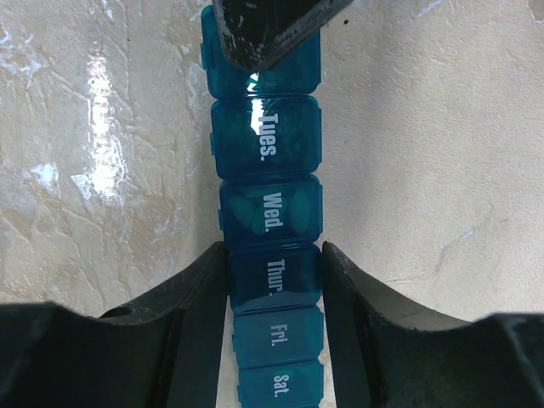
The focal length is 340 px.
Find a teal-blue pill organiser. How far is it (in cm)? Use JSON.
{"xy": [278, 212], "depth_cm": 12.8}
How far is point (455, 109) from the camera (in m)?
0.156
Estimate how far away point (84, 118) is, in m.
0.127
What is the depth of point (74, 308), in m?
0.148
